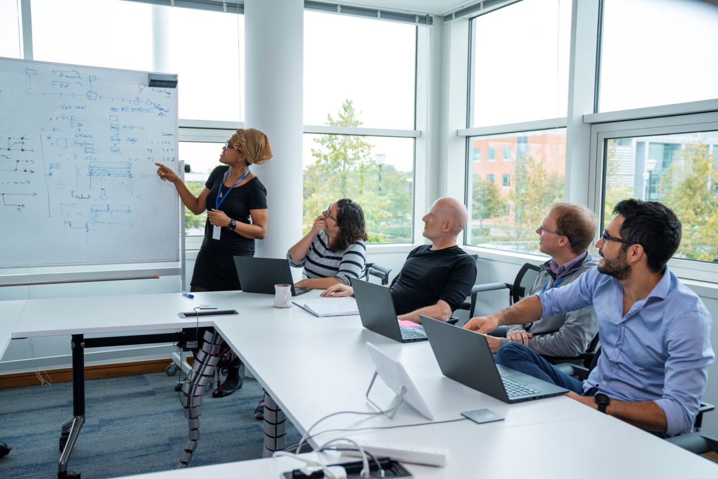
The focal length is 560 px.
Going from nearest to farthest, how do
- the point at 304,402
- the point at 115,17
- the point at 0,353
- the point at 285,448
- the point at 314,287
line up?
the point at 304,402 → the point at 0,353 → the point at 285,448 → the point at 314,287 → the point at 115,17

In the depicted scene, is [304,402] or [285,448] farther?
[285,448]

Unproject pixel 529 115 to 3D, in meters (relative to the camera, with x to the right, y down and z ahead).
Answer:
(1.25, -0.91, 4.12)

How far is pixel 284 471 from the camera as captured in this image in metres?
1.12

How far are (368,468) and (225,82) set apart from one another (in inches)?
143

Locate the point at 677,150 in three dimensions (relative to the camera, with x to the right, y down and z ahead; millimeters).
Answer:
(1756, -490, 3092)

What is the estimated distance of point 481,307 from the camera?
14.2 feet

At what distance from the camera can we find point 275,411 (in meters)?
2.10

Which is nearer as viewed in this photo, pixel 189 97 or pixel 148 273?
pixel 148 273

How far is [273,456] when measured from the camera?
119cm

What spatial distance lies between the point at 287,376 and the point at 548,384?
77 cm

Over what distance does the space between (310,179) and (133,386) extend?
6.60ft

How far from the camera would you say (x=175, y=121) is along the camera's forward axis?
3.47m

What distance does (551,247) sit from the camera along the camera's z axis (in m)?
2.39

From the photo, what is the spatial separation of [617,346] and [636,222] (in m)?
0.40

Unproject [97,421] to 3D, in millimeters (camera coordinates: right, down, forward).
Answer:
(-1450, 1011, 3113)

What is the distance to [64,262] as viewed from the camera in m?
3.21

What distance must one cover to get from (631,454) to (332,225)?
2.11 metres

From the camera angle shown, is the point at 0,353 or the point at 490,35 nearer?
the point at 0,353

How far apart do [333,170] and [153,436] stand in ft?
8.19

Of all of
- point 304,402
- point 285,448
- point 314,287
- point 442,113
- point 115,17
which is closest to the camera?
point 304,402

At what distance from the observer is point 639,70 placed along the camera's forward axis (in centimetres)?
329

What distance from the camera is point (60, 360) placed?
374 cm
